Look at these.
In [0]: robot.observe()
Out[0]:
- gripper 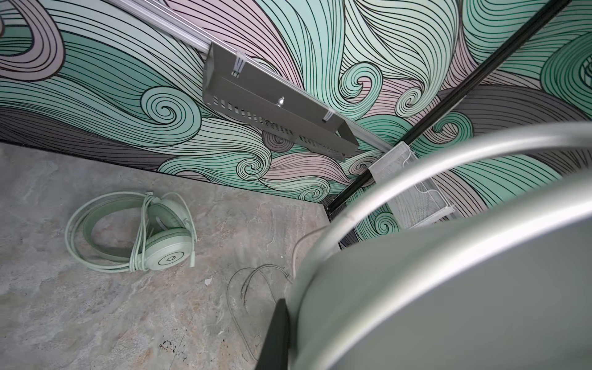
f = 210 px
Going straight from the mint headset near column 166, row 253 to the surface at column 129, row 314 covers 126 mm.
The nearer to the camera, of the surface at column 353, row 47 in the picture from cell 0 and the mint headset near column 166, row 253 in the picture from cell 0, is the mint headset near column 166, row 253 in the picture from cell 0.
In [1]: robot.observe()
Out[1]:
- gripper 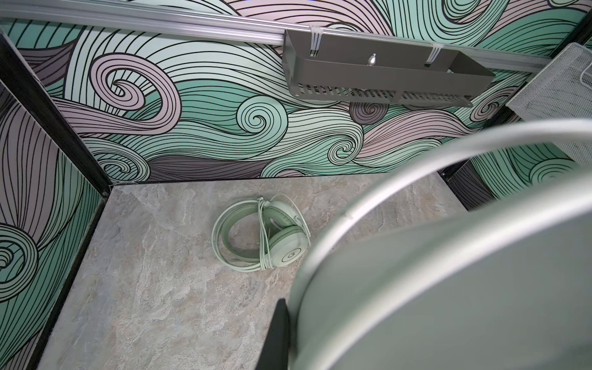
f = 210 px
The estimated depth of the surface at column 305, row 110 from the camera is 569 mm.
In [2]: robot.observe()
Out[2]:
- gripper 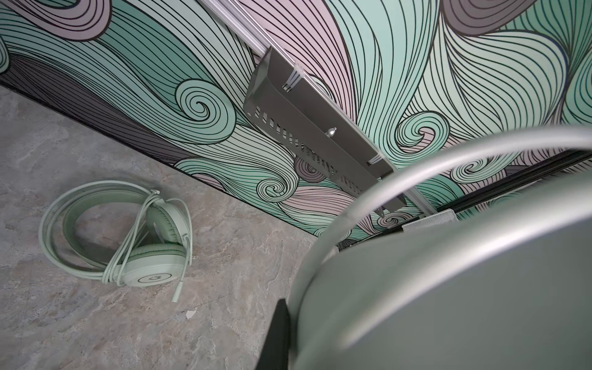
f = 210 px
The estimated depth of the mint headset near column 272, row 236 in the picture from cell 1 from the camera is 474 mm.
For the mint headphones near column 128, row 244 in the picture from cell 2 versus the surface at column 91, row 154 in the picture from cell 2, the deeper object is the surface at column 91, row 154 in the picture from cell 2.
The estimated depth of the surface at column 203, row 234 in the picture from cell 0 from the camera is 591 mm.
